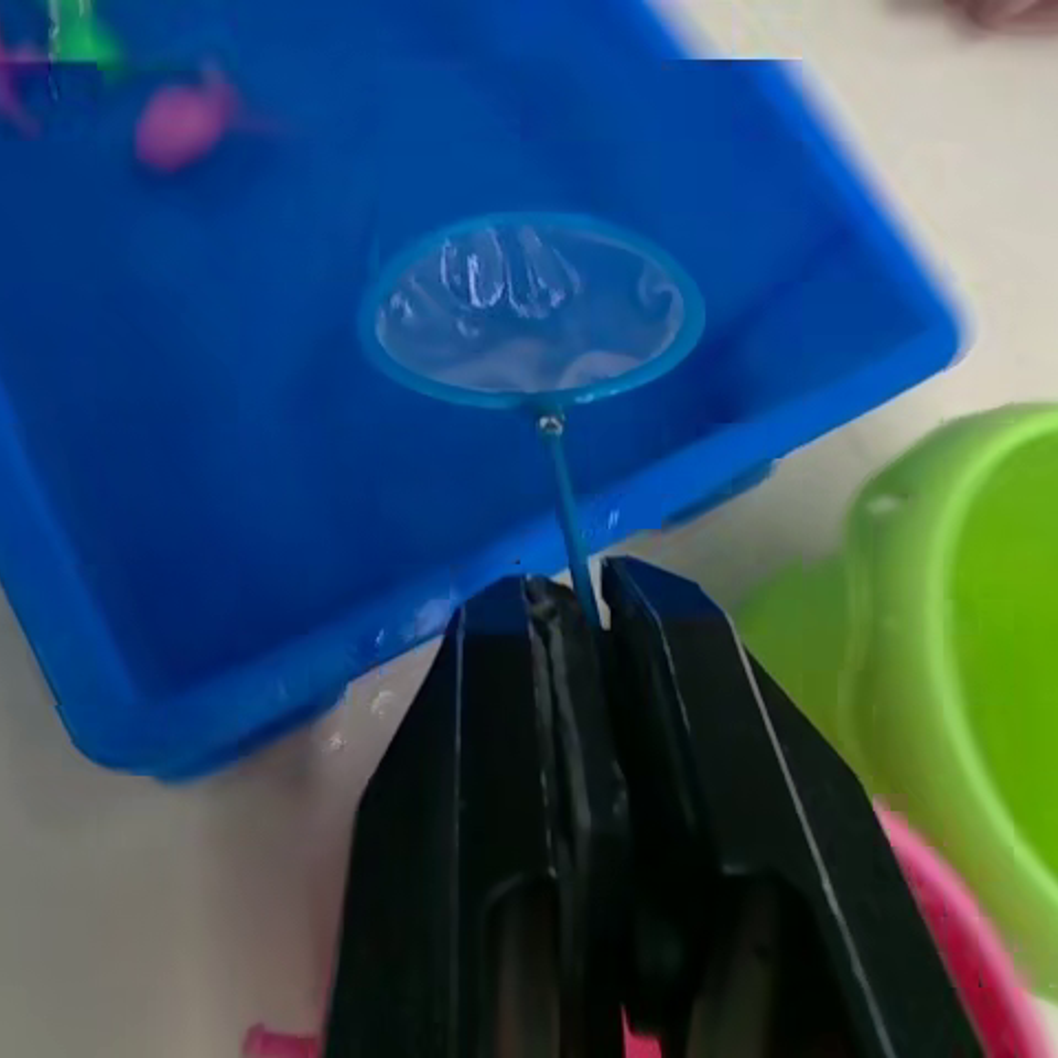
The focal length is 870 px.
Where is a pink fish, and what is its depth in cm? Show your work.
Position in the image: (184, 122)
Endpoints: (134, 145), (240, 100)
Span in pixels = √((240 - 134)² + (145 - 100)²) = 115 px
Actual span ≈ 3.4 cm
Distance from the camera = focal length · actual span / span in pixels = 870 · 3.4 / 115 = 25.7 cm
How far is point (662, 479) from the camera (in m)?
0.184
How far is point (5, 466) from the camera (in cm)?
15.6
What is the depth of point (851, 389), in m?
0.201
